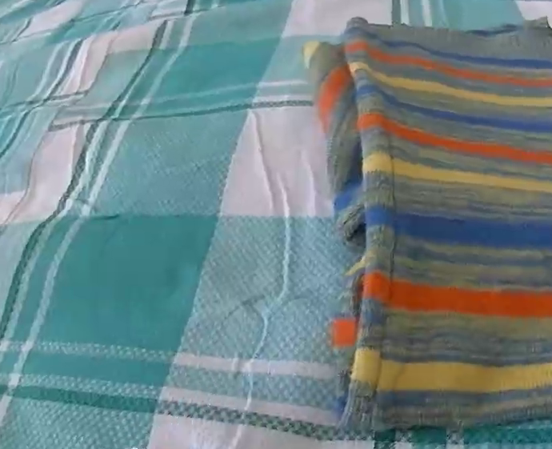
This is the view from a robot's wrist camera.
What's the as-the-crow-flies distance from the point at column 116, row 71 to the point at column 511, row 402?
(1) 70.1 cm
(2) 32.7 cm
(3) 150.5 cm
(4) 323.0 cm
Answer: (2) 32.7 cm
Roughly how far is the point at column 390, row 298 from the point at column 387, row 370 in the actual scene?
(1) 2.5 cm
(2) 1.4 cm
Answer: (1) 2.5 cm
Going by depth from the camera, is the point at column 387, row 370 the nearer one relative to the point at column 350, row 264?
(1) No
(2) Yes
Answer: (2) Yes
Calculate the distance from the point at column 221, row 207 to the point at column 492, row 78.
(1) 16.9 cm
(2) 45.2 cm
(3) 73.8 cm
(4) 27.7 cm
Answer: (1) 16.9 cm
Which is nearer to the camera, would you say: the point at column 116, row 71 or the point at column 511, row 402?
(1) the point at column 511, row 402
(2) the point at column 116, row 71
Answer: (1) the point at column 511, row 402
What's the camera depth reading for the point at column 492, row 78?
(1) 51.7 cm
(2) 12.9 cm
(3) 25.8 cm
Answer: (3) 25.8 cm
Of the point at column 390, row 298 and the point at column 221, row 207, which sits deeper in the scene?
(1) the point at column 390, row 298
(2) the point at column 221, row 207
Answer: (2) the point at column 221, row 207
